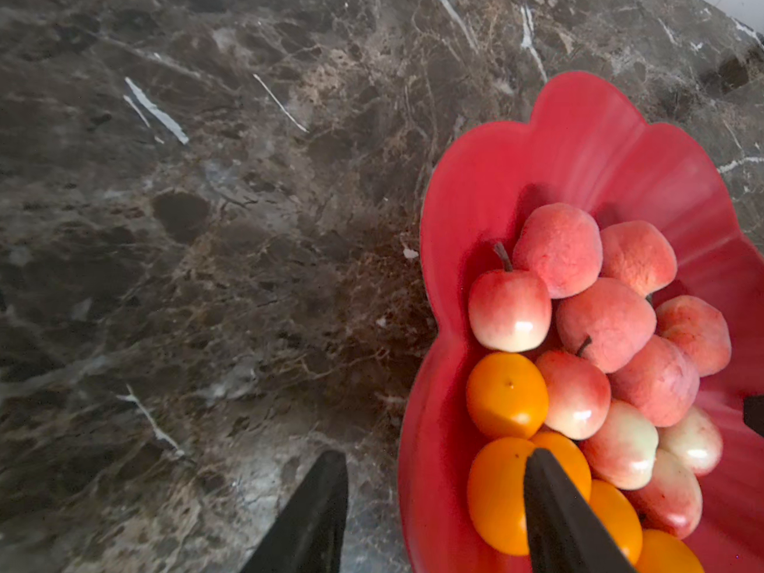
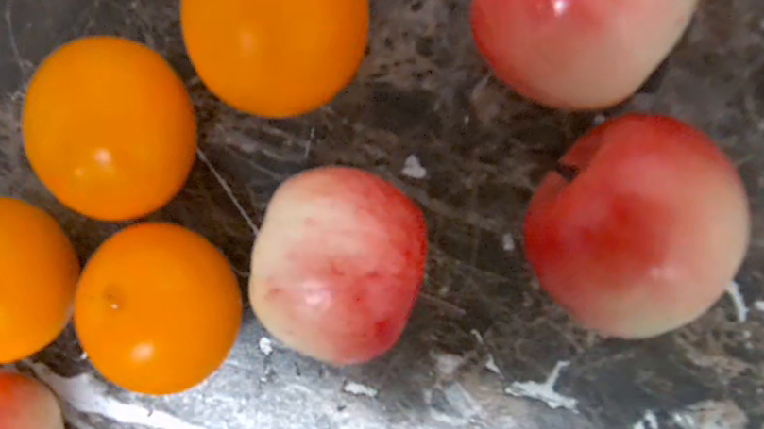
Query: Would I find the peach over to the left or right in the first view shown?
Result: right
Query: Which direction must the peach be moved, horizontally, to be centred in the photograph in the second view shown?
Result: left
